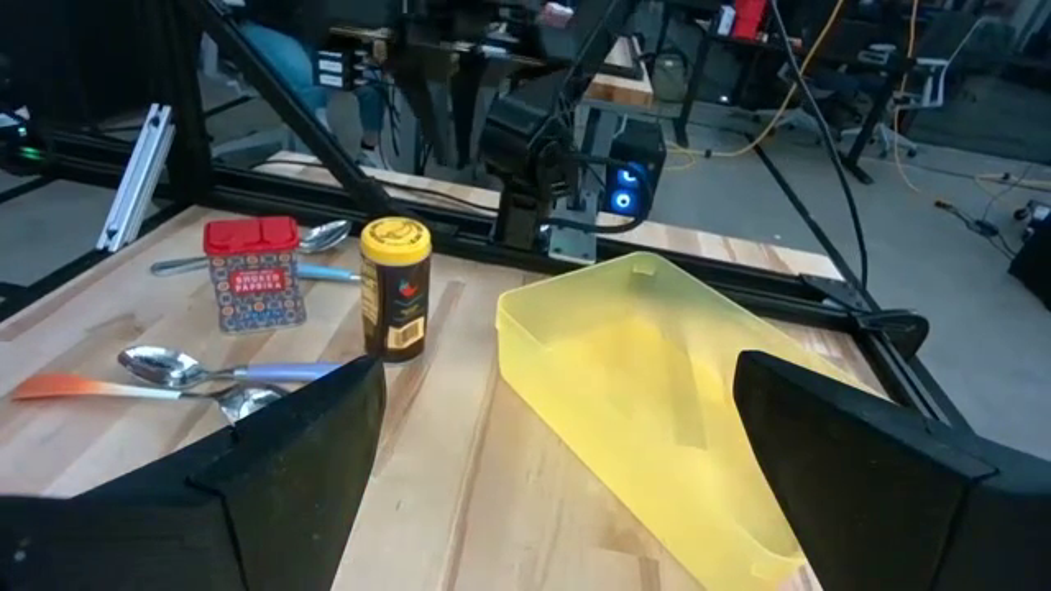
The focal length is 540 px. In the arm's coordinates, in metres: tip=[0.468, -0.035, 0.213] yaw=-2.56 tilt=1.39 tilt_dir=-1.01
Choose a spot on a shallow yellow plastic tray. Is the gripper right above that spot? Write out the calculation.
Shallow yellow plastic tray: pixel (626, 337)
Spot straight below the gripper: below the image
Offset right in the image ≈ 0.109 m
Offset up in the image ≈ 0.323 m
Image right, in the arm's axes = (cos(yaw), sin(yaw)) = (cos(-2.56), sin(-2.56)) = (-0.836, -0.549)
Image up, in the arm's axes = (-sin(yaw), cos(yaw)) = (0.549, -0.836)
Move = offset right * image right + offset up * image up = 0.109 * (-0.836, -0.549) + 0.323 * (0.549, -0.836) = (0.086, -0.330) m
Target = tip + move = (0.468, -0.035) + (0.086, -0.330) = (0.554, -0.365) m
Length of the move = sqrt(0.086^2 + (-0.330)^2) = 0.341 m
Lined up (within 0.02 m)? 0.341 >= 0.02, so no
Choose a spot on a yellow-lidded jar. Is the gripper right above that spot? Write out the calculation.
Yellow-lidded jar: pixel (396, 237)
Spot straight below the gripper: below the image
Offset right in the image ≈ -0.089 m
Offset up in the image ≈ 0.255 m
Image right, in the arm's axes = (cos(yaw), sin(yaw)) = (cos(-2.56), sin(-2.56)) = (-0.836, -0.549)
Image up, in the arm's axes = (-sin(yaw), cos(yaw)) = (0.549, -0.836)
Move = offset right * image right + offset up * image up = -0.089 * (-0.836, -0.549) + 0.255 * (0.549, -0.836) = (0.214, -0.164) m
Target = tip + move = (0.468, -0.035) + (0.214, -0.164) = (0.682, -0.199) m
Length of the move = sqrt(0.214^2 + (-0.164)^2) = 0.270 m
Lined up (within 0.02 m)? 0.270 >= 0.02, so no
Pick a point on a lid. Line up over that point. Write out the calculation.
Lid: pixel (257, 235)
Spot straight below the gripper: below the image
Offset right in the image ≈ -0.198 m
Offset up in the image ≈ 0.281 m
Image right, in the arm's axes = (cos(yaw), sin(yaw)) = (cos(-2.56), sin(-2.56)) = (-0.836, -0.549)
Image up, in the arm's axes = (-sin(yaw), cos(yaw)) = (0.549, -0.836)
Move = offset right * image right + offset up * image up = -0.198 * (-0.836, -0.549) + 0.281 * (0.549, -0.836) = (0.320, -0.126) m
Target = tip + move = (0.468, -0.035) + (0.320, -0.126) = (0.788, -0.161) m
Length of the move = sqrt(0.320^2 + (-0.126)^2) = 0.344 m
Lined up already (within 0.02 m)? 0.344 >= 0.02, so no
